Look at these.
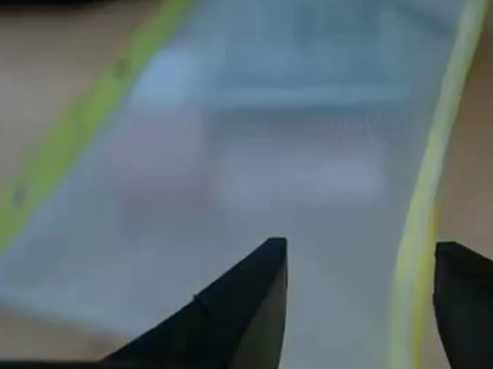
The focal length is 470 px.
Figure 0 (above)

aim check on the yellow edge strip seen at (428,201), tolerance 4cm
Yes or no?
no
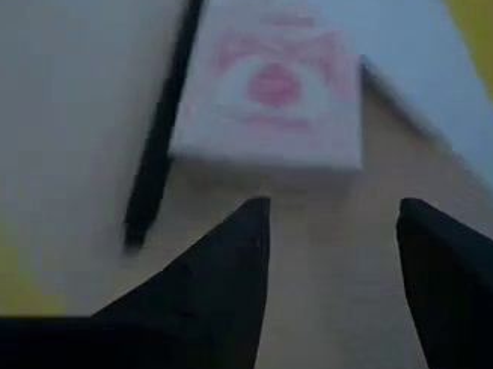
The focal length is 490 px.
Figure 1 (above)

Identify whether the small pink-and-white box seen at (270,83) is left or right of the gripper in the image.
left
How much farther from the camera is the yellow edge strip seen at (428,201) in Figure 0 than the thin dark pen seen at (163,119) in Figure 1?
7.3cm
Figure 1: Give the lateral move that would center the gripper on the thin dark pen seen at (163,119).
6.1cm left
